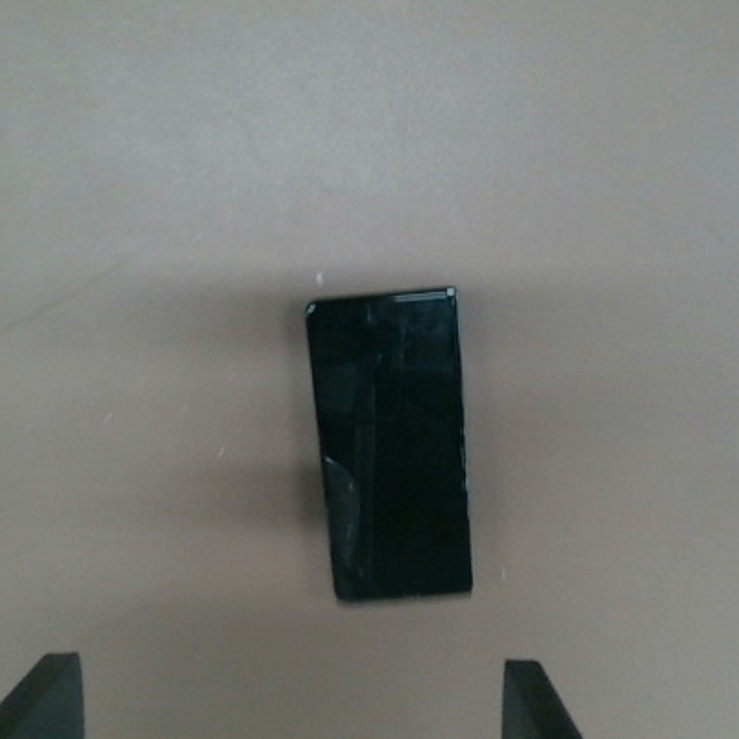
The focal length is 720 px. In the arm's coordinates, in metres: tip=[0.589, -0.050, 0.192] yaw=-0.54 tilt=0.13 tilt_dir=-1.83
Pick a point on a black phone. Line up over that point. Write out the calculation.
Black phone: at (385, 351)
Spot straight below the gripper: (305, 442)
Gap right in the picture ≈ 0.038 m
Gap up in the picture ≈ 0.046 m
Picture right, in the arm's axes = (cos(yaw), sin(yaw)) = (cos(-0.54), sin(-0.54)) = (0.858, -0.514)
Picture up, in the arm's axes = (-sin(yaw), cos(yaw)) = (0.514, 0.858)
Move = gap right × picture right + gap up × picture up = 0.038 × (0.858, -0.514) + 0.046 × (0.514, 0.858) = (0.056, 0.020) m
Goal = tip + move = (0.589, -0.050) + (0.056, 0.020) = (0.645, -0.030) m
Distance to move = √(0.056² + 0.020²) = 0.059 m
Lined up to begin with (within 0.02 m)? 0.059 ≥ 0.02, so no
